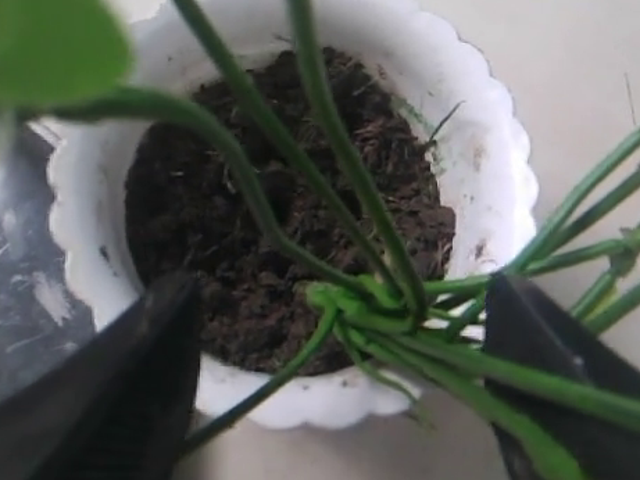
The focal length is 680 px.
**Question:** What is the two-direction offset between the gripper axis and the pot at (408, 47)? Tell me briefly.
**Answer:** You'd move 0.8 inches to the right and 1.0 inches up.

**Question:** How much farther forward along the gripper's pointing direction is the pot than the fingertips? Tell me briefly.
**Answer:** About 4.0 inches.

